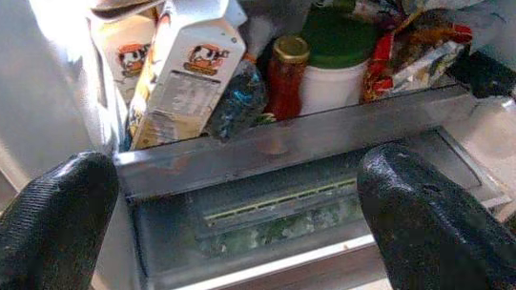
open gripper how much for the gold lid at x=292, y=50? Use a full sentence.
The gold lid at x=292, y=50 has a width of 0.037 m.

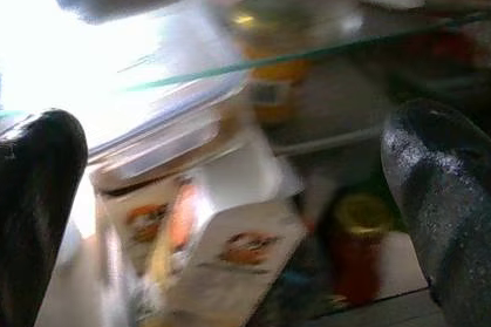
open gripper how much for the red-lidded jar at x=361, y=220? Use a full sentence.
The red-lidded jar at x=361, y=220 has a width of 0.043 m.

